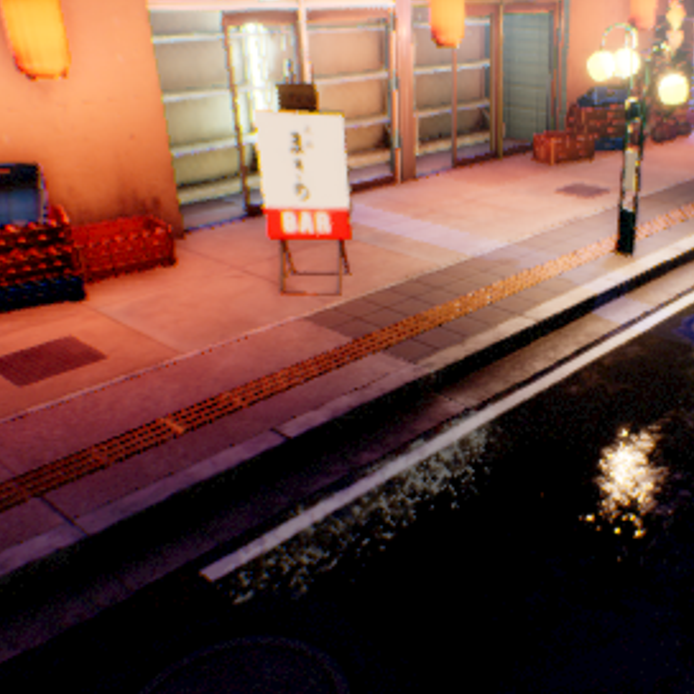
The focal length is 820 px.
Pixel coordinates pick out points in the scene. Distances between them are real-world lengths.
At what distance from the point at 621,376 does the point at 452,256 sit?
2.98 meters

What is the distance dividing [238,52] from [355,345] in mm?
6599

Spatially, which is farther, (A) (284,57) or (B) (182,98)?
(A) (284,57)

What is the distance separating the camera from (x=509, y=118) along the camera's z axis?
15.1m

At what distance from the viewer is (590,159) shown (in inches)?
520

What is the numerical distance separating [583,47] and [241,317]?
9.38 meters

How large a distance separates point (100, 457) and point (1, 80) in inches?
177

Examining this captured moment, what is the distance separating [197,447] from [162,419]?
520mm

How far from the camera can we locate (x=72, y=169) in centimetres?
912

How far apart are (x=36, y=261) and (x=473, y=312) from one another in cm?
394

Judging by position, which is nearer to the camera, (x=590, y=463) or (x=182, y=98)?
(x=590, y=463)

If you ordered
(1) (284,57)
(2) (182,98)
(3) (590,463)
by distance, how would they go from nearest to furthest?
(3) (590,463), (2) (182,98), (1) (284,57)

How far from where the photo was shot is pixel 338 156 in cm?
784

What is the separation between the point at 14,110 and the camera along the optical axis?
28.3 feet

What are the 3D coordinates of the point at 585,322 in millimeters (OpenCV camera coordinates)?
(2352, -238, 7663)

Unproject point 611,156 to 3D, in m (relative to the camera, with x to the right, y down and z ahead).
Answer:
(4.61, -3.30, 13.53)

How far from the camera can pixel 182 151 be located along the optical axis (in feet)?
37.6

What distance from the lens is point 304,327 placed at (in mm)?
7497

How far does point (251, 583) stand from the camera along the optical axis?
4769 millimetres

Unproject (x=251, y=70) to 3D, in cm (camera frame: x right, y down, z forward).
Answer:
(-121, -393, 1226)

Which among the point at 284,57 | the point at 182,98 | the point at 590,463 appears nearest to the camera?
the point at 590,463

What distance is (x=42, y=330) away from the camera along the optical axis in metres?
7.83
